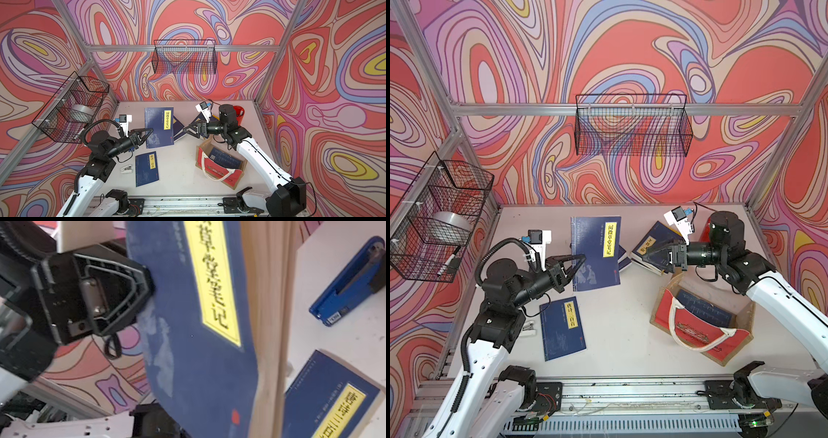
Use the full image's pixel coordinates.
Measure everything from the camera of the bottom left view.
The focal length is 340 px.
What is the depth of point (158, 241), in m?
0.206
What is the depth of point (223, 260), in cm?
15.7
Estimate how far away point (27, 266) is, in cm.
31.9
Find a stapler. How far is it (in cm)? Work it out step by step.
Pixel: (353, 287)
Opposite edges: (341, 270), (370, 295)
Apparent span = √((370 - 341)² + (295 - 270)²) = 38 px
True span ≈ 5.7 cm
Depth = focal length · true span / apparent span = 340 · 5.7 / 38 = 51.0 cm
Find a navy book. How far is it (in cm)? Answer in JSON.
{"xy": [199, 264], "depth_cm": 17.5}
